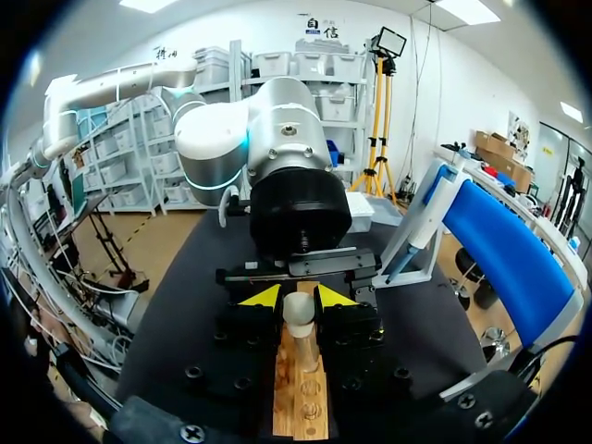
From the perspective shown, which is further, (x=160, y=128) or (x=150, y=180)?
(x=150, y=180)

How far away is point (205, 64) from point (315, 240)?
1.98 meters

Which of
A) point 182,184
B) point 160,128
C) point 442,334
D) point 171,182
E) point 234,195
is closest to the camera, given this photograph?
point 234,195

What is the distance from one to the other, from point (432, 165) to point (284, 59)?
1631mm

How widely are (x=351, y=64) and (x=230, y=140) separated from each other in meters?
1.68

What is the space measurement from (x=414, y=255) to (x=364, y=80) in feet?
5.21

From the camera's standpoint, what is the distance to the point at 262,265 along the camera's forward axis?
0.17 meters

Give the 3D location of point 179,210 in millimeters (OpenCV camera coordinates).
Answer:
(-1539, -74, 2163)

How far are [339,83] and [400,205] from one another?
160.9 centimetres

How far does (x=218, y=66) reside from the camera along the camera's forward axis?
133.5 centimetres

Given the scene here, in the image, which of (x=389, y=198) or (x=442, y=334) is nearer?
(x=442, y=334)

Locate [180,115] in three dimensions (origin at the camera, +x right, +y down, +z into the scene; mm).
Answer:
(-254, -215, 318)

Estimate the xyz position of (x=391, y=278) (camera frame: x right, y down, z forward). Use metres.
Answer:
(0.148, 0.101, 0.279)

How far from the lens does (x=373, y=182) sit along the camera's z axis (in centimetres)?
194.1

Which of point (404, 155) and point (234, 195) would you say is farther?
point (404, 155)

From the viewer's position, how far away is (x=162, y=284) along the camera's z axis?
35.8 cm

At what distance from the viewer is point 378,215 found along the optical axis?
518mm

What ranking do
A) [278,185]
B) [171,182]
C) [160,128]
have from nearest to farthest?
[278,185]
[160,128]
[171,182]

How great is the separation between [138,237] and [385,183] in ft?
10.30

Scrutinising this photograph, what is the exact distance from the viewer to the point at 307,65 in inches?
51.76

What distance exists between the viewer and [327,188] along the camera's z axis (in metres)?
0.11

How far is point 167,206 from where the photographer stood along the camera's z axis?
2.04 m

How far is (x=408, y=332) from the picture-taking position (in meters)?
0.27
